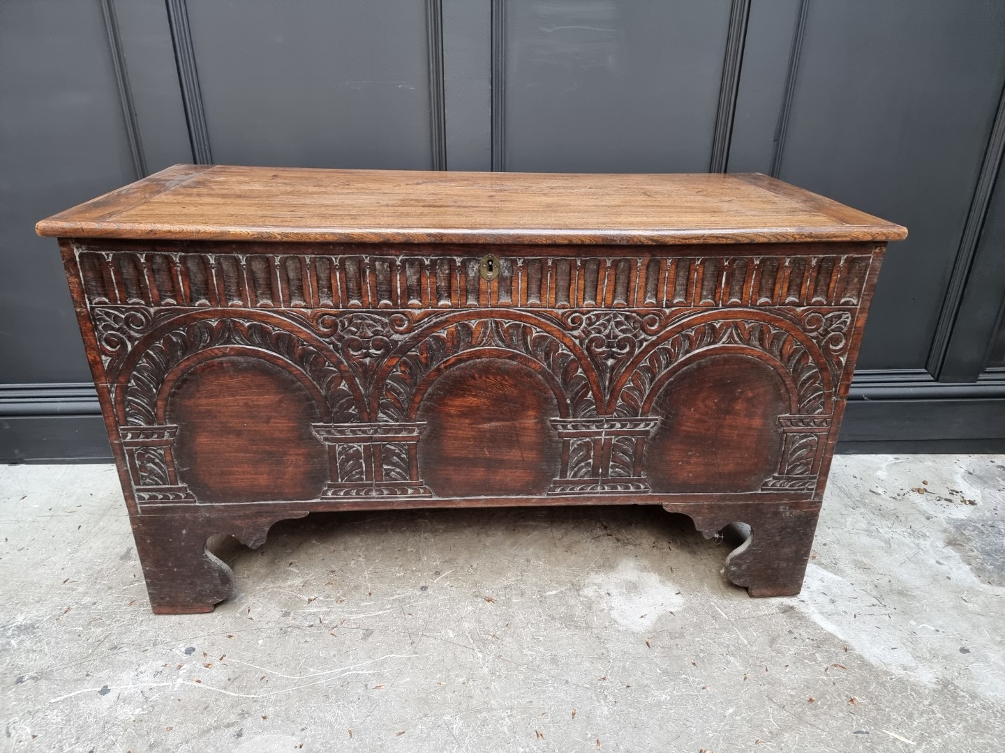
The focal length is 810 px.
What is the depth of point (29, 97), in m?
1.449
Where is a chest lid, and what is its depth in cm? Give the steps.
Position in the image: (465, 207)
Edges: (48, 219), (904, 231)
Apparent span = sqrt((904 - 48)^2 + (231 - 219)^2) = 856 px
True span: about 124.2 cm
Distance = focal length * true span / apparent span = 810 * 124.2 / 856 = 117.5 cm
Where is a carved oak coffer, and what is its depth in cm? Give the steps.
Position in the image: (465, 353)
Edges: (91, 353), (858, 346)
Apparent span = sqrt((858 - 91)^2 + (353 - 346)^2) = 767 px
True span: about 111.1 cm
Distance = focal length * true span / apparent span = 810 * 111.1 / 767 = 117.3 cm
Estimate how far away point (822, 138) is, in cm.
156.1
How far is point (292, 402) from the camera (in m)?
1.181
